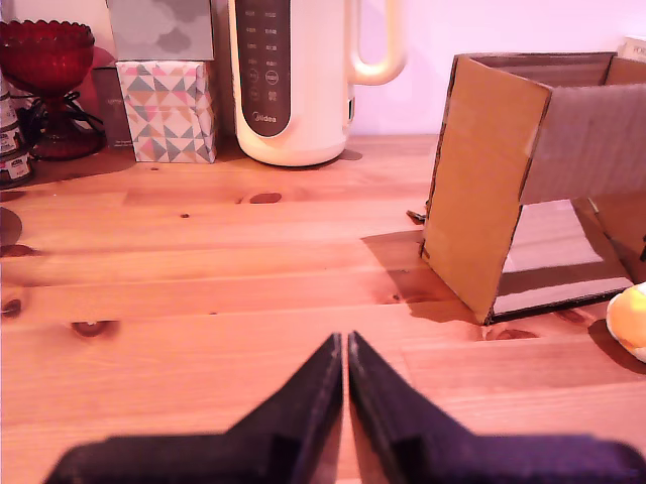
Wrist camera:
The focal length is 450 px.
**From this vantage point, how far off is the wooden worktop at 203,272?
a: 623 millimetres
b: 991 millimetres
c: 246 millimetres
d: 392 millimetres**
d

**What distance separates the cardboard dice tower at 505,192 from the camera?
a: 210 millimetres
b: 301 millimetres**
b

**Compute the depth of the cream kettle-like appliance at 292,82 in camera coordinates.
a: 531 millimetres
b: 281 millimetres**
a

**Give me the depth of the spot at 152,409.
a: 68 millimetres
b: 172 millimetres
c: 273 millimetres
d: 108 millimetres**
c

**the spot at 122,329 vs the spot at 421,37, which is further away
a: the spot at 122,329
b: the spot at 421,37**
b

**Guess how far the spot at 256,110 is from the lens.
a: 348 millimetres
b: 882 millimetres
c: 554 millimetres**
c

**How far off is the spot at 140,300 from whoever took this picture?
a: 358 millimetres
b: 180 millimetres
c: 46 millimetres
d: 91 millimetres**
a

